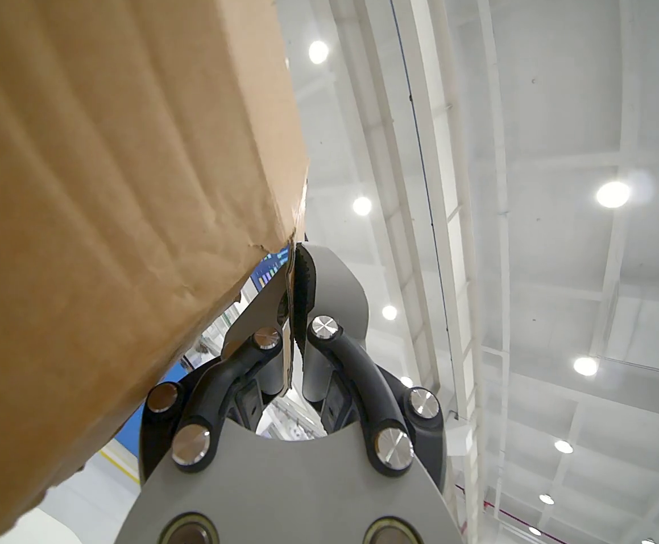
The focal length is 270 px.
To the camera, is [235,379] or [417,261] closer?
[235,379]

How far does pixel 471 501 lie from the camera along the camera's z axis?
18.923 ft

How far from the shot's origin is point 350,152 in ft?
11.534

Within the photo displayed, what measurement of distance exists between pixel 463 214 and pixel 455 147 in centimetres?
80.5

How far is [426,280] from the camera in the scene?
4.031 metres

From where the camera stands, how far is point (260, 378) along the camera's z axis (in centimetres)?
7.8

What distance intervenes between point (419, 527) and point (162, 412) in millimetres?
61

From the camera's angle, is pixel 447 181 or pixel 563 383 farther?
pixel 563 383

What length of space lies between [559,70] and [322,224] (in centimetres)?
330.5

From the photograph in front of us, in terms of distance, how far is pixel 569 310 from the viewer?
132.05 inches

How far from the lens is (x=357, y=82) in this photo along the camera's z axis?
116.28 inches

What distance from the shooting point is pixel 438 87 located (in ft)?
8.566

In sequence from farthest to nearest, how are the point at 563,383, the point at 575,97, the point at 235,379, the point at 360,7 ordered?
the point at 563,383 → the point at 360,7 → the point at 575,97 → the point at 235,379

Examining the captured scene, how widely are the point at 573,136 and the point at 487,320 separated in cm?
259.1

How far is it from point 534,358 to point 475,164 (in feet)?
9.321

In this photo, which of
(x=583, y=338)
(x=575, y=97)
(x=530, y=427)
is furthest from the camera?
(x=530, y=427)

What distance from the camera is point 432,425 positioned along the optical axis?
0.071 m

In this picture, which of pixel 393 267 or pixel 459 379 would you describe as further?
pixel 459 379

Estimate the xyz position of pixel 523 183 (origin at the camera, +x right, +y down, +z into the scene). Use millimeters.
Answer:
(1992, -902, 2907)

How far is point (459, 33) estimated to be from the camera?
2.445m

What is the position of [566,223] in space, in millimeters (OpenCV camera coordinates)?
(2397, -484, 2876)

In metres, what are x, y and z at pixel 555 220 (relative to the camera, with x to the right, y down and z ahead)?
(2.319, -0.520, 2.923)

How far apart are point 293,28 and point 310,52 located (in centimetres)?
38.5
